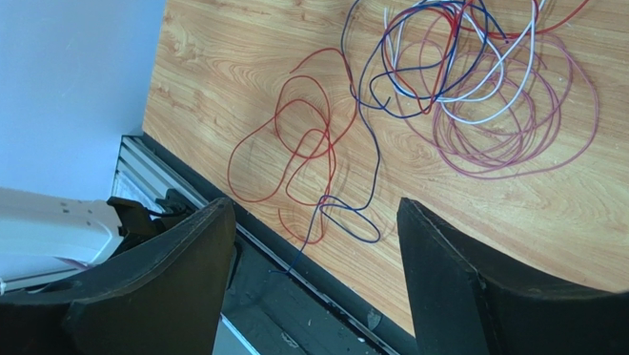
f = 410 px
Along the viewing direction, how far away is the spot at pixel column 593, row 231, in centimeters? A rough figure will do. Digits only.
29

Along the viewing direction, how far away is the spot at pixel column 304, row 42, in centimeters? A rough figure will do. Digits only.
47

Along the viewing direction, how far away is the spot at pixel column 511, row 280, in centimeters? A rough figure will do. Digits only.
7

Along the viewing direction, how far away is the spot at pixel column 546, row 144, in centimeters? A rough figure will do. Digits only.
31

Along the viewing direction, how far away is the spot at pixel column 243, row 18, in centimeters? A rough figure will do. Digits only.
55

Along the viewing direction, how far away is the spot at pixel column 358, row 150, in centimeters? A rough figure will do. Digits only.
43

